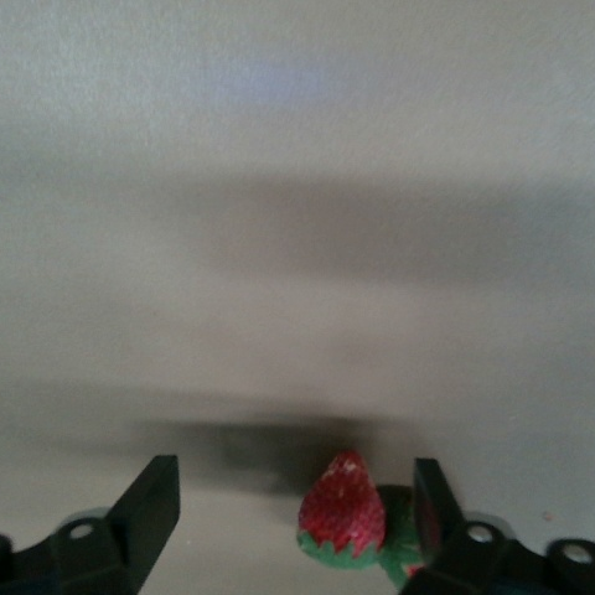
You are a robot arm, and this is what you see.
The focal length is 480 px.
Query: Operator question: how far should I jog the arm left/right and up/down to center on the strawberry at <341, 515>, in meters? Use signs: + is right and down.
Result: 0.014, 0.011
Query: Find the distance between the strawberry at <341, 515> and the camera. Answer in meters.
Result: 0.158
